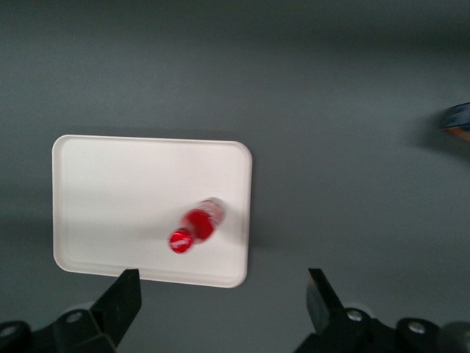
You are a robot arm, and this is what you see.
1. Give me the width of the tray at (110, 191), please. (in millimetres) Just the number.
264
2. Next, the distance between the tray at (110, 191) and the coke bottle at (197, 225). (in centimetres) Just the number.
24
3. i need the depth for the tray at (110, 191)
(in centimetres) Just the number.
53
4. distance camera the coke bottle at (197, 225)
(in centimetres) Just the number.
37
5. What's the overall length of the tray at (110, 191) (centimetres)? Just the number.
38
